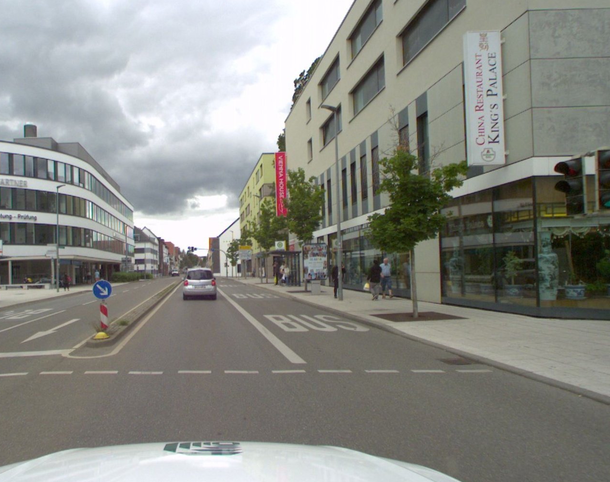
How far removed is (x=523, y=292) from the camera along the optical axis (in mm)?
15921

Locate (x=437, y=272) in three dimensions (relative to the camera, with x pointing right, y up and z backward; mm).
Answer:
(4466, -1152, -18253)

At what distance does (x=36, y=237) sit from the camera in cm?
4593

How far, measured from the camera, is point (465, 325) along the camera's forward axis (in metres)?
12.1

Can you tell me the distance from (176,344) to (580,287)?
10.6 m

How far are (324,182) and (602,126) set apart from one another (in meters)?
19.5

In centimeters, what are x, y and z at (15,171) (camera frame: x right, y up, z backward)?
(-3326, 811, -4816)

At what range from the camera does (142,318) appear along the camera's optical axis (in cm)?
1339

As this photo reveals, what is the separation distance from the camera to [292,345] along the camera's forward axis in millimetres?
9302

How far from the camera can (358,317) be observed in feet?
45.7

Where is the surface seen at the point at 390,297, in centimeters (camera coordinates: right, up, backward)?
(334, -240, -2091)

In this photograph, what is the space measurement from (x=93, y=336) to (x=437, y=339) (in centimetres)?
702

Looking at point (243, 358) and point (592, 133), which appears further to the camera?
point (592, 133)

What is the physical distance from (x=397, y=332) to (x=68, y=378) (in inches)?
302

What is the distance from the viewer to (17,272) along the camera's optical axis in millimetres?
49564

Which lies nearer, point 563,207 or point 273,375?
point 273,375

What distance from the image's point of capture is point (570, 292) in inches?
548

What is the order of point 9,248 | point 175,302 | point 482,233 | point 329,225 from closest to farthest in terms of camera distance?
point 482,233 < point 175,302 < point 329,225 < point 9,248

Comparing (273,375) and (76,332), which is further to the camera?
(76,332)

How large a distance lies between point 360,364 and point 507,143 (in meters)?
9.33

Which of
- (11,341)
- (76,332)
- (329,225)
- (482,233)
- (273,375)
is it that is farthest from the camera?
(329,225)

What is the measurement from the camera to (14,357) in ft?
23.9

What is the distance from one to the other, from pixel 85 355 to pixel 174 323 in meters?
4.74
